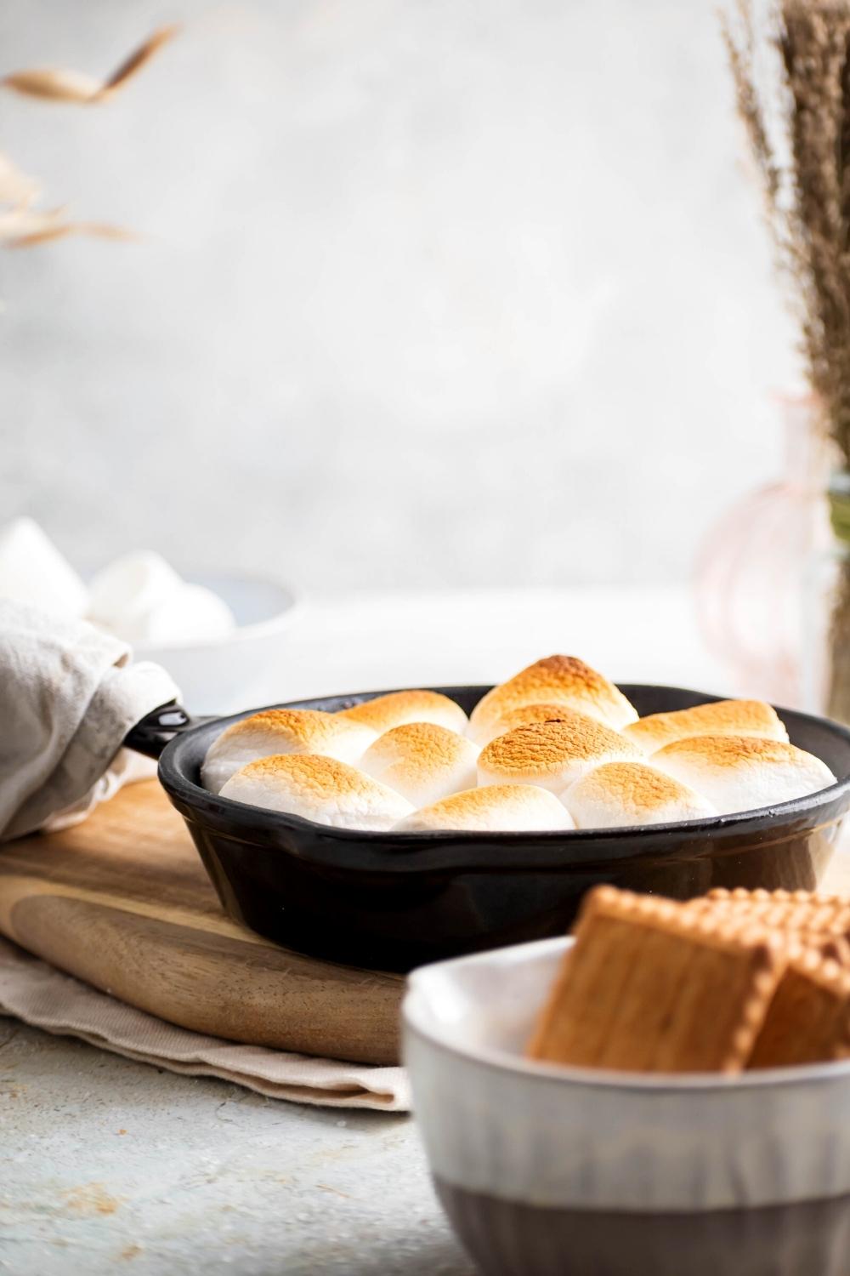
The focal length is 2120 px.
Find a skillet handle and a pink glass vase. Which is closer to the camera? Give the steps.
Skillet handle: pixel (160, 729), depth ≈ 57.7 cm
Pink glass vase: pixel (767, 569), depth ≈ 86.6 cm
Comparison: 57.7 < 86.6
Closer: skillet handle
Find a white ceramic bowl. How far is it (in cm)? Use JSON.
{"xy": [234, 651], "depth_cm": 70.4}
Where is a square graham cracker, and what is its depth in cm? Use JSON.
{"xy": [658, 989], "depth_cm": 38.9}
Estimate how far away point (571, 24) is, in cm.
122.7
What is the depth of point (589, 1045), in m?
0.391
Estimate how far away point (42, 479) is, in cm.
126.2
